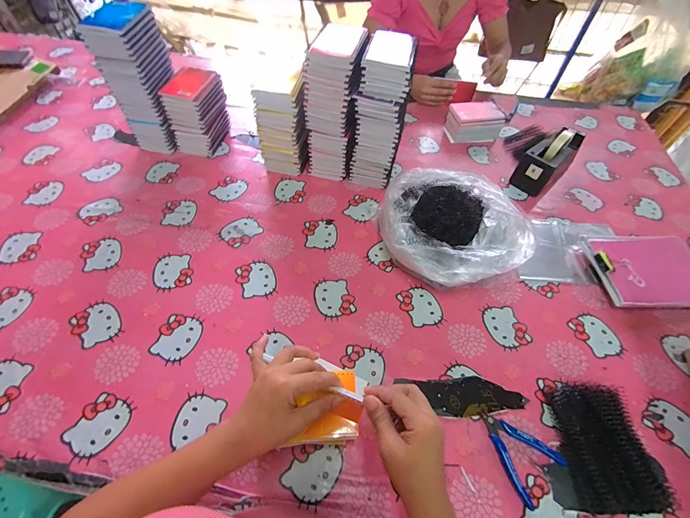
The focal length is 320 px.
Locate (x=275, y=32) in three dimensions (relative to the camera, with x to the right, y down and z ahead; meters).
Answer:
(-0.408, -1.340, 1.888)

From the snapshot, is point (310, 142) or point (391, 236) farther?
point (310, 142)

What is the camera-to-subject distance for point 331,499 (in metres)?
0.426

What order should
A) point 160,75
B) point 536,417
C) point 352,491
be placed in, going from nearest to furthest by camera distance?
point 352,491, point 536,417, point 160,75

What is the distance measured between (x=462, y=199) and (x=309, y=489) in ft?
1.825

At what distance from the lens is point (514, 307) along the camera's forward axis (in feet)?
2.000

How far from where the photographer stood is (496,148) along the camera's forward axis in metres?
0.911

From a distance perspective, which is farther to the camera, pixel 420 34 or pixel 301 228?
pixel 420 34

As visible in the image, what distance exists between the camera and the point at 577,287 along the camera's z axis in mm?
641

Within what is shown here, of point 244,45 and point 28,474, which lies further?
point 244,45

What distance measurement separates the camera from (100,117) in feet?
3.054

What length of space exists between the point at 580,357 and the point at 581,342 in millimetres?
32

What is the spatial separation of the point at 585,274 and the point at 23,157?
4.399 feet

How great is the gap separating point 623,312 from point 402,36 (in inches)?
27.32

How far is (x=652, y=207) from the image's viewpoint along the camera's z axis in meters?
0.796

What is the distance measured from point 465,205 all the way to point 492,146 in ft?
1.356

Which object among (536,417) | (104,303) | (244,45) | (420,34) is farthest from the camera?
(244,45)

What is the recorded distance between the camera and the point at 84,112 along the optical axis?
953 mm

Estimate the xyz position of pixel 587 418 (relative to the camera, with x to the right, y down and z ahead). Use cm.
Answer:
(36.4, 23.8, 47.8)

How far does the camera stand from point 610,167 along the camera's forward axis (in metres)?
0.879

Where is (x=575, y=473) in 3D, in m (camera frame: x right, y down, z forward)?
(0.321, 0.298, 0.444)

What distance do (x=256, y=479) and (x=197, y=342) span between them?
0.762 feet

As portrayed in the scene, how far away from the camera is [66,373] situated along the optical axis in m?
0.510
